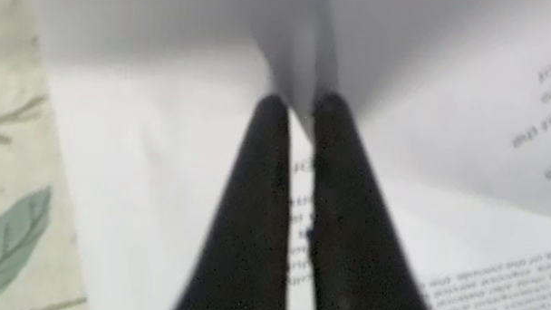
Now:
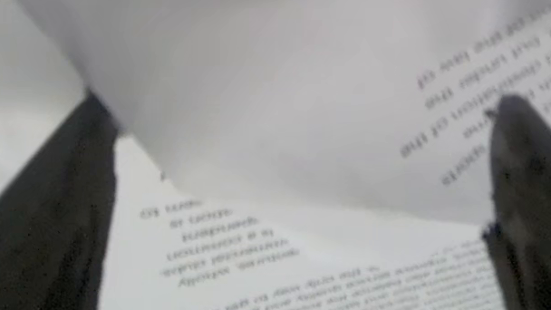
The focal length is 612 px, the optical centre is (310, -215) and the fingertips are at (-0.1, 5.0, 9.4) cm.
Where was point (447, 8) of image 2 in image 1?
out of view
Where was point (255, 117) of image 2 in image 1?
[393, 111]
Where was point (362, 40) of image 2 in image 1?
[498, 32]
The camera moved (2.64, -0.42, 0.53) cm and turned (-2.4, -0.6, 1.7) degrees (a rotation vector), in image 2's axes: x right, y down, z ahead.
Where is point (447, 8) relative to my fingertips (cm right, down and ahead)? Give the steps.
Match in image 1: out of view, so can't triangulate
Depth by eye ≈ 10.0 cm
Right of the camera ≈ 2.2 cm
Down from the camera ≈ 3.4 cm
From the fingertips = (right, down, depth) - fingertips = (2.2, 3.4, 10.0) - (-0.1, 5.0, 9.4) = (2.3, -1.6, 0.6) cm
Between the fingers? maybe
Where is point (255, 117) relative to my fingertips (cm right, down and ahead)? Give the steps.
Match in image 1: (393, 111)
Lens distortion: small
With the camera's turn undone = (393, 111) rotated by (2.4, 0.6, -1.7) degrees = (407, 77)
Parallax in x = 407 - 255 = 152 px
Pixels from centre = 407 - 310 = 97 px
Depth = (focal length · move right - pixels from centre · move ahead) / parallax = (612 · 2.64 - 97 · 0.53) / 152 = (1615.68 - 51.41) / 152 = 1564.27 / 152 = 10.3 cm
Right of the camera ≈ -0.9 cm
Down from the camera ≈ 5.2 cm
From the fingertips = (right, down, depth) - fingertips = (-0.9, 5.2, 10.3) - (-0.1, 5.0, 9.4) = (-0.8, 0.2, 0.9) cm
Between the fingers? maybe
